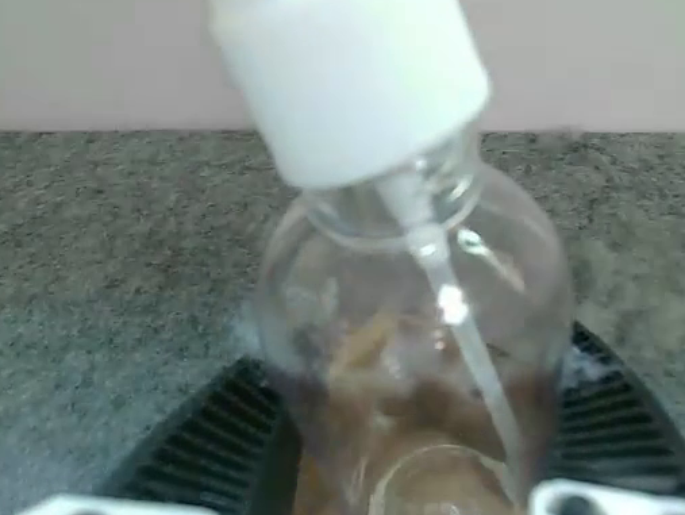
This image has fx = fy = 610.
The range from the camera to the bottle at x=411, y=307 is 0.087 m.
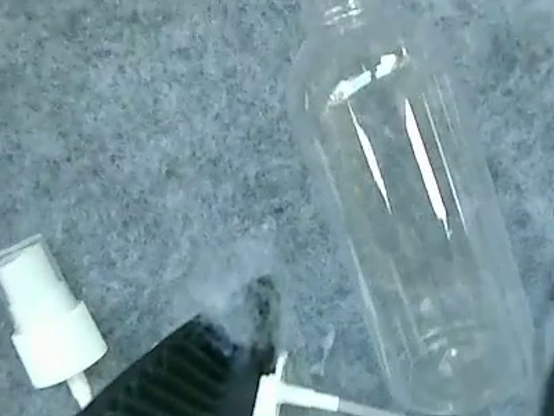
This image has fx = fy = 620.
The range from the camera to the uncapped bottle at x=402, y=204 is 0.176 m.
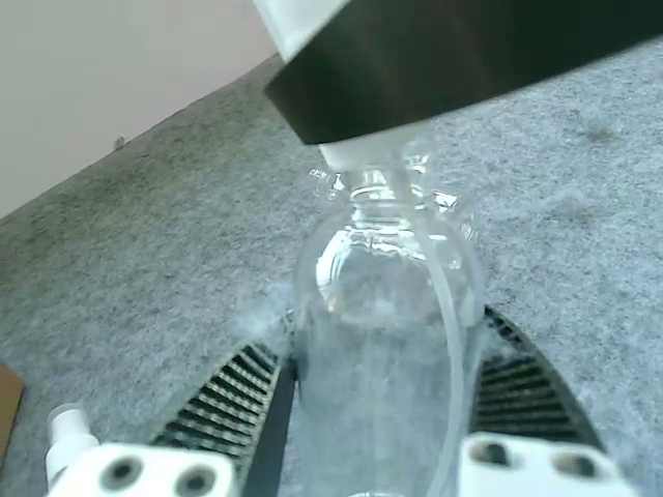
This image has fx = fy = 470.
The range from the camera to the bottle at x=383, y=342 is 0.111 m.
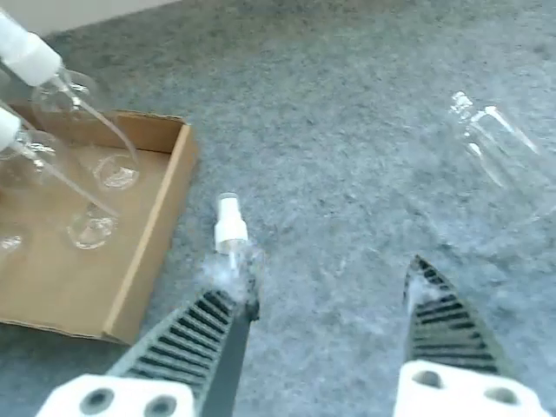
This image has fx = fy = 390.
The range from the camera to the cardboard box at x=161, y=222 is 0.256 m.
